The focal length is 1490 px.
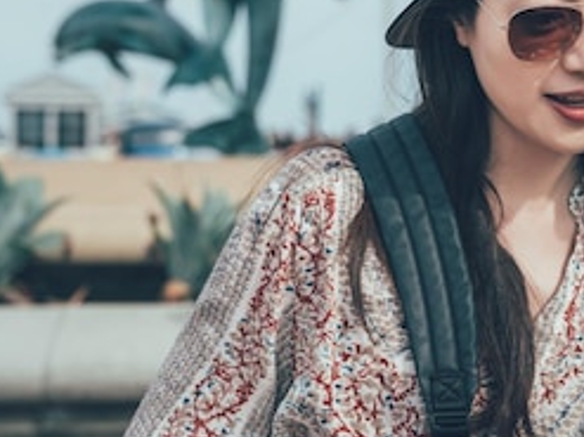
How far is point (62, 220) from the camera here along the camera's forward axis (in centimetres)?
634

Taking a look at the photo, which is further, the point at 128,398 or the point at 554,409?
the point at 128,398

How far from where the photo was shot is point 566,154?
6.81 feet

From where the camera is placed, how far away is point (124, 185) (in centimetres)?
978

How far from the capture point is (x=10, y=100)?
2981cm

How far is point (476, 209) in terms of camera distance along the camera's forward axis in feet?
6.59

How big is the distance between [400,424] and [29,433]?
9.50 feet

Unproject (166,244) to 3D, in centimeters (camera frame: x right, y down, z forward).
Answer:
(-50, 10, 597)

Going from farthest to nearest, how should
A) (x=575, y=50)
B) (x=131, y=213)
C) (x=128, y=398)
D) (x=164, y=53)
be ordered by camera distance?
(x=164, y=53) → (x=131, y=213) → (x=128, y=398) → (x=575, y=50)

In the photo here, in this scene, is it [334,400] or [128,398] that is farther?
[128,398]

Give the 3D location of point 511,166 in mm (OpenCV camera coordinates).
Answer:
(309, -73, 2080)

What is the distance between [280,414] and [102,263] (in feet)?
14.3

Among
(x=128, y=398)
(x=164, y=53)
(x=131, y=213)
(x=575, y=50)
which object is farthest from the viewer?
(x=164, y=53)

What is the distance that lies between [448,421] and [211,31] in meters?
12.0

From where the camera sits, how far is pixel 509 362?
192 centimetres

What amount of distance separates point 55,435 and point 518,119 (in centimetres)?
297

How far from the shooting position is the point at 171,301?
587 centimetres

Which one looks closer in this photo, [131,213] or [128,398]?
[128,398]

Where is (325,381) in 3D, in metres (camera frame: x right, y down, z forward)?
(0.04, 0.21, 1.96)

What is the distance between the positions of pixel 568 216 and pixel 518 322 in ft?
0.78

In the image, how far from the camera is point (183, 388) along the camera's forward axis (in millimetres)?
2033

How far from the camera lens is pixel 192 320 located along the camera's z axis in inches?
80.4

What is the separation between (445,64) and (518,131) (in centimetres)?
14
